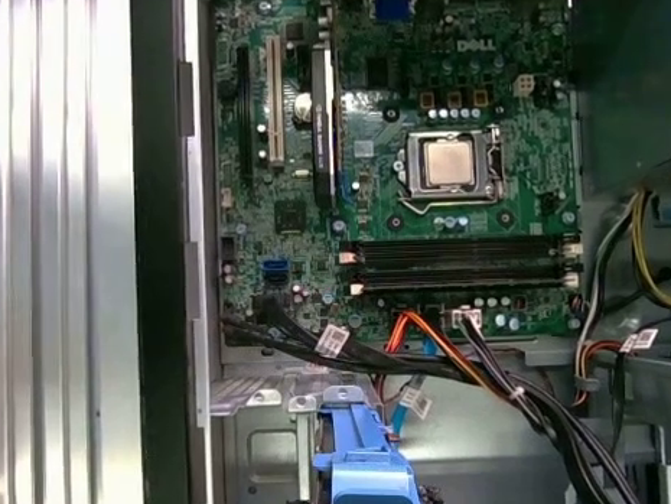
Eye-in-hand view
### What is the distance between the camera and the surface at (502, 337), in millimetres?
386

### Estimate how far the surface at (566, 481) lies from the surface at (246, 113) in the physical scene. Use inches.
13.4

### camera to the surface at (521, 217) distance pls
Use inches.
15.5

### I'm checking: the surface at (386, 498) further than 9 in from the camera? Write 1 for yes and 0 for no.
0

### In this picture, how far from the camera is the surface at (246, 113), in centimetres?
39.5

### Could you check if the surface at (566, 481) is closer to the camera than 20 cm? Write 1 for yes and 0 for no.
0

